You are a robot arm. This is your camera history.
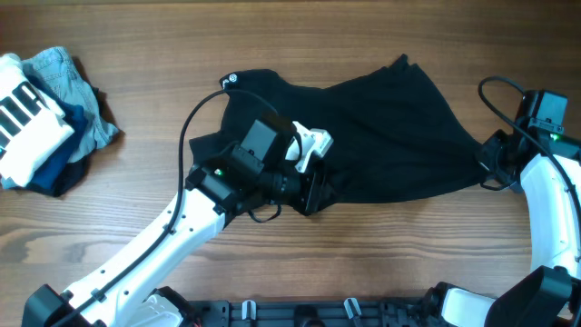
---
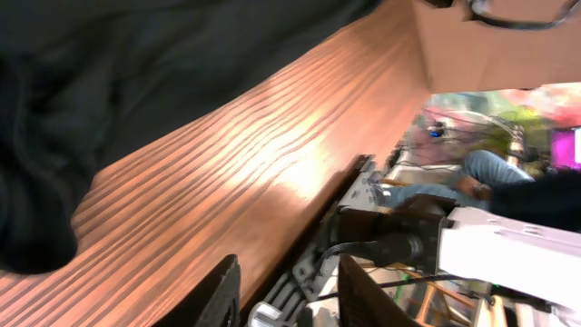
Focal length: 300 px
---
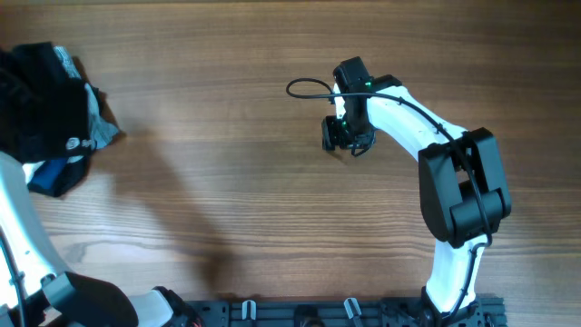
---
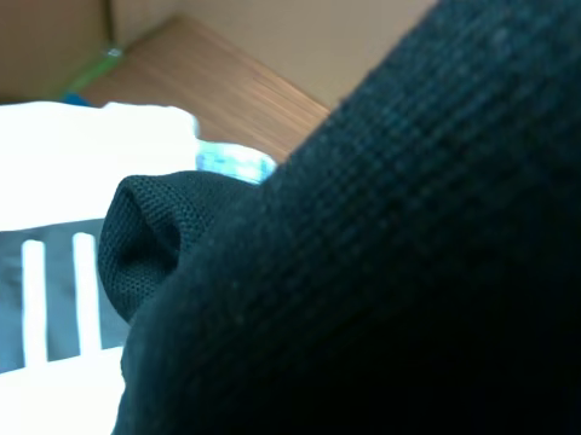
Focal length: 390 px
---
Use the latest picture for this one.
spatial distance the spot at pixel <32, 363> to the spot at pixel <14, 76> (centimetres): 27.6
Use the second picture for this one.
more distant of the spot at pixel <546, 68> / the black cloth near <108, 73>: spot at pixel <546, 68>
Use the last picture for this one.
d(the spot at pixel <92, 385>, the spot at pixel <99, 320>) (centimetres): 4.8
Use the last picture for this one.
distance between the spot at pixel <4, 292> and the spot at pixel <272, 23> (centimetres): 40.5
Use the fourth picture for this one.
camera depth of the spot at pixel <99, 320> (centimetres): 29.6
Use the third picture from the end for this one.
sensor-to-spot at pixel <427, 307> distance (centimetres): 234.7
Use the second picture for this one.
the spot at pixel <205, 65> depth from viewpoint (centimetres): 28.8
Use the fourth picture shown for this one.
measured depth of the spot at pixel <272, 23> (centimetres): 47.6
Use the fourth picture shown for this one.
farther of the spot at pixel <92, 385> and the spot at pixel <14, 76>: spot at pixel <14, 76>
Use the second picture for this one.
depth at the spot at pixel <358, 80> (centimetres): 49.5
